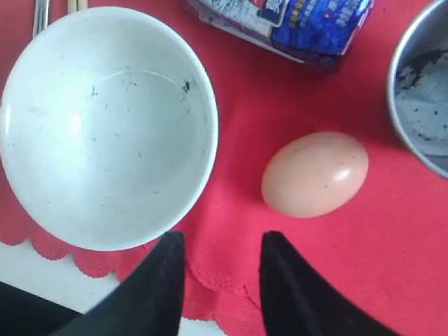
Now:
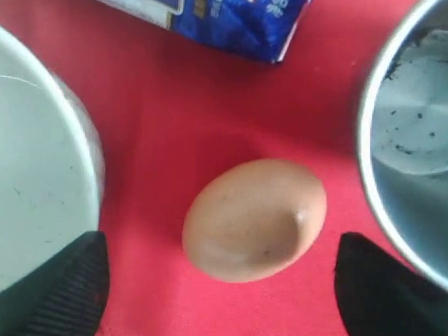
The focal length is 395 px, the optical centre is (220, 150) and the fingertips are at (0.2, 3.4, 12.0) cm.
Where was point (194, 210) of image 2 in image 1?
[271, 165]
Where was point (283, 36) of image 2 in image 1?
[344, 40]
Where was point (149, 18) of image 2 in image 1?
[257, 31]
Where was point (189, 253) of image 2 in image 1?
[265, 196]
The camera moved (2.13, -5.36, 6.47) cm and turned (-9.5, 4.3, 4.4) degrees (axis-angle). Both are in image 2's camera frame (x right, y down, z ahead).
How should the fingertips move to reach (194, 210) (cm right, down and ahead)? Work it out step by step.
Same point in image 1: (271, 165)
Lens distortion: small
With the camera's turn undone = (271, 165) rotated by (9.5, -4.3, -4.4) degrees = (240, 97)
Shift in y = 97 - 210 = -113 px
Pixels from centre = 97 - 150 = -53 px
Depth = (focal length * move down - pixels from centre * move ahead) / shift = (395 * (-5.36) - (-53) * 6.47) / (-113) = (-2117.2 - (-342.91)) / (-113) = -1774.29 / (-113) = 15.7 cm
Right of the camera = (x - centre x) * depth / focal length = (194 - 220) * 15.7 / 395 = -1.0 cm
Down from the camera = (y - centre y) * depth / focal length = (210 - 150) * 15.7 / 395 = 2.4 cm
Offset = (right, down, depth) - fingertips = (-1.0, 2.4, 15.7) - (0.2, 3.4, 12.0) = (-1.2, -1.0, 3.7) cm
Would the fingertips close on that exact spot? no
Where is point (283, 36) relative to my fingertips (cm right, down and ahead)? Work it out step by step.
Same point in image 1: (344, 40)
Lens distortion: small
With the camera's turn undone = (344, 40) rotated by (9.5, -4.3, -4.4) degrees = (307, -40)
Shift in y = -40 - 36 = -76 px
Pixels from centre = -40 - 150 = -190 px
Depth = (focal length * move down - pixels from centre * move ahead) / shift = (395 * (-5.36) - (-190) * 6.47) / (-76) = (-2117.2 - (-1229.3)) / (-76) = -887.9 / (-76) = 11.7 cm
Right of the camera = (x - centre x) * depth / focal length = (283 - 220) * 11.7 / 395 = 1.9 cm
Down from the camera = (y - centre y) * depth / focal length = (36 - 150) * 11.7 / 395 = -3.4 cm
Offset = (right, down, depth) - fingertips = (1.9, -3.4, 11.7) - (0.2, 3.4, 12.0) = (1.7, -6.8, -0.3) cm
Would the fingertips close on that exact spot? no
